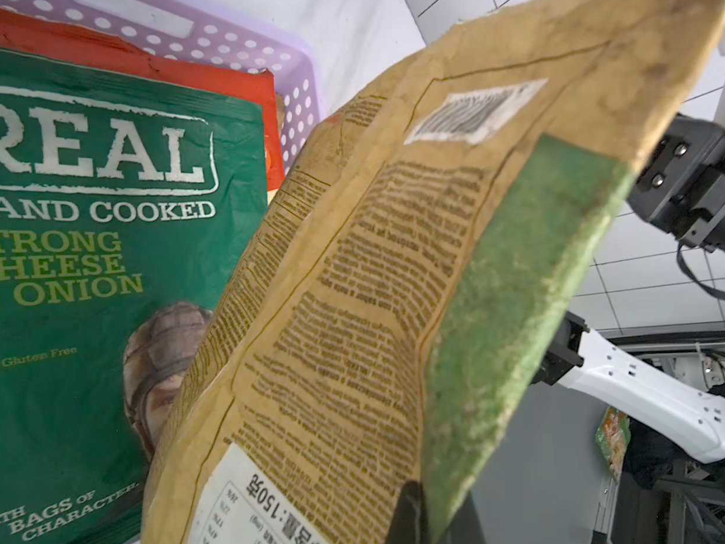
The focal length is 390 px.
Q: Estimate depth: the dark green REAL bag @ (43, 222). (Unit: centimetres) A rough figure will do.
A: 23
Q: Camera-wise, the spot at pixel (238, 437) or the spot at pixel (33, 300), which is closer?
A: spot at pixel (238, 437)
Q: Depth of the spot at pixel (441, 522) from the viewer (centimetres)? A rough figure will do.
A: 7
Q: Tell me the distance from the viewpoint to the spot at pixel (88, 194). (Unit: centimetres) A rough figure will do.
A: 25
Q: For this image, is the spot at pixel (611, 90) less than 9.1 centimetres away from the camera?
A: Yep
Q: Estimate the distance from the camera to the spot at pixel (124, 338). (Unit: centimetres) A rough figure will do.
A: 25
Q: What distance separates the spot at pixel (408, 110) from the camera (centimetres)? A rough figure will do.
A: 13
Q: How much distance lies between the spot at pixel (238, 437) and the dark green REAL bag @ (43, 222), point to point (centimetres)? A rough figure will do.
A: 19
